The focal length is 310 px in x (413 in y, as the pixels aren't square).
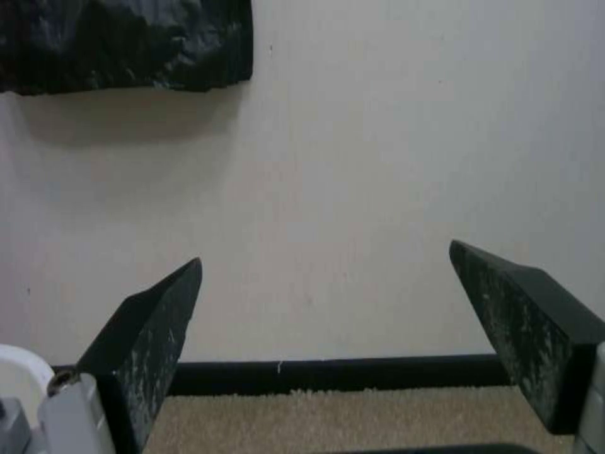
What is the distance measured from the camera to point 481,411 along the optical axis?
0.592 meters

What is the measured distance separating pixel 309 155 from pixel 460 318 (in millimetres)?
377

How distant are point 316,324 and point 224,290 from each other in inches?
6.67

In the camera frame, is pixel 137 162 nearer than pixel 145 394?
No

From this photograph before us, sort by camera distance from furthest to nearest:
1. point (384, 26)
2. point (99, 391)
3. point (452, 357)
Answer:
point (452, 357) → point (384, 26) → point (99, 391)

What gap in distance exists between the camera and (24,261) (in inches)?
18.62

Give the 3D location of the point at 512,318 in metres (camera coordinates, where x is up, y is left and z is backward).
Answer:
(-0.020, -0.062, -0.090)

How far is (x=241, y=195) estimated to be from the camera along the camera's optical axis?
1.532 ft

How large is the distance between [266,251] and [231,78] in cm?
21.0

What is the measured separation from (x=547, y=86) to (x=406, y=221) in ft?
0.819

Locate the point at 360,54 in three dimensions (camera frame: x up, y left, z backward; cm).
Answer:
(17.9, -7.9, -41.5)

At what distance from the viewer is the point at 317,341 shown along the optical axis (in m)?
0.570

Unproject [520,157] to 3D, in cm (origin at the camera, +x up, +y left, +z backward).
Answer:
(8.6, -34.5, -47.9)

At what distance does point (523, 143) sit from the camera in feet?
1.548

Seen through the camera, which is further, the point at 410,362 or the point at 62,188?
the point at 410,362

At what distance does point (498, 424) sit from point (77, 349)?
0.774 metres

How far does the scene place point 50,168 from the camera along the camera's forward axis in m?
0.431

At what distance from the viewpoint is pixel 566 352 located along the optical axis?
0.072 m

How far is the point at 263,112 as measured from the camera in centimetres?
43.0

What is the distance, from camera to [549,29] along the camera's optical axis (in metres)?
0.421

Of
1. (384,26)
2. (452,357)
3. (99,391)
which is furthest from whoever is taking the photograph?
(452,357)

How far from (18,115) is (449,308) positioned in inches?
27.92

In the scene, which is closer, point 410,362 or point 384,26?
point 384,26
